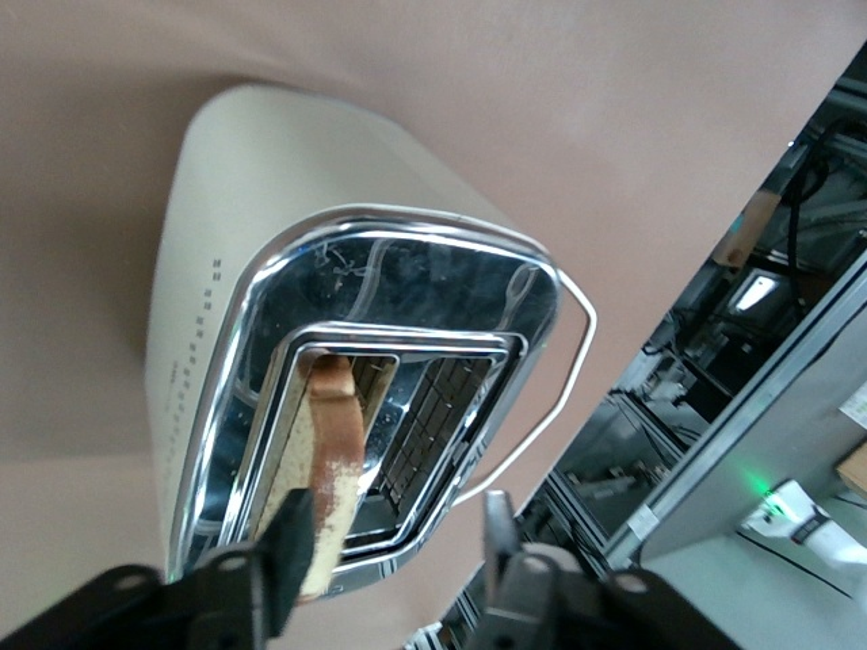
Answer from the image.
Question: right of the claw: the toaster? Write 1 for yes and 0 for no.
Answer: 0

Question: What's the distance from my viewpoint to the toaster? Answer in a sentence.
Answer: In camera coordinates, the toaster has a depth of 17.0 centimetres.

Question: In image space from the wrist cam, does the gripper go up or down toward the toaster? Answer in a sentence.
Answer: To point straight at the toaster, the robot's hand shifts in its camera picture up.

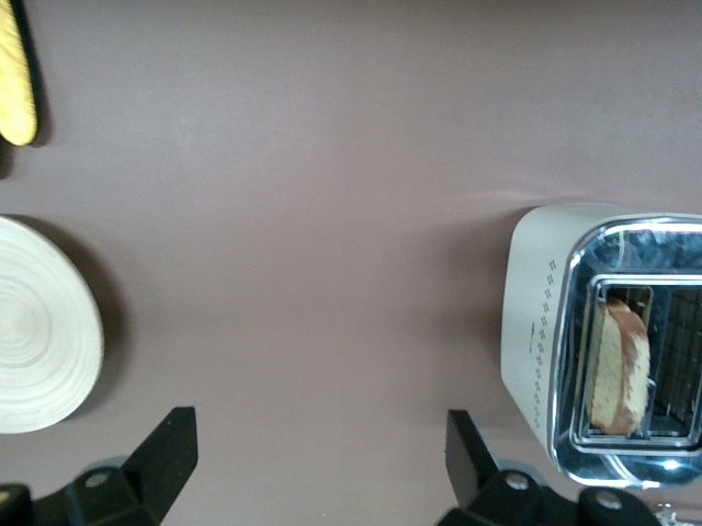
Question: right of the claw: the toaster? Write 1 for yes and 0 for no.
Answer: 1

Question: What's the distance from my viewpoint to the bread @ (x=620, y=353)? Answer in a sentence.
Answer: In camera coordinates, the bread @ (x=620, y=353) has a depth of 33.5 centimetres.

Question: In image space from the wrist cam, does the gripper go up or down toward the toaster? Answer in a sentence.
Answer: To point straight at the toaster, the robot's hand shifts in its camera picture up.

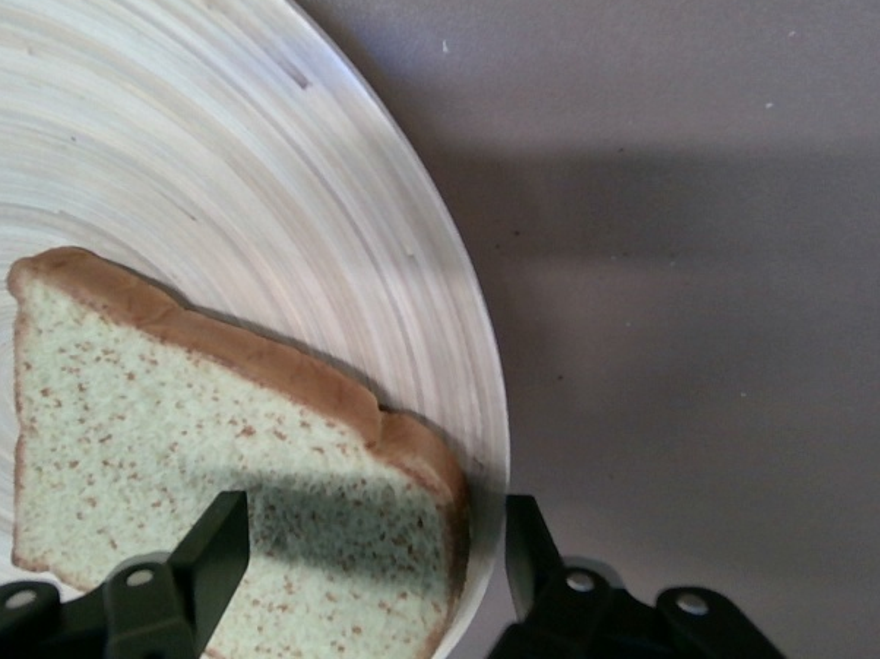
Question: right of the claw: the bread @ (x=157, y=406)? Write 1 for yes and 0 for no.
Answer: 0

Question: What's the distance from my viewpoint to the plate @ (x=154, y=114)? Answer in a sentence.
Answer: In camera coordinates, the plate has a depth of 13.7 centimetres.

Question: In image space from the wrist cam, does the gripper go up or down toward the plate? Answer in a sentence.
Answer: To point straight at the plate, the robot's hand shifts in its camera picture up.

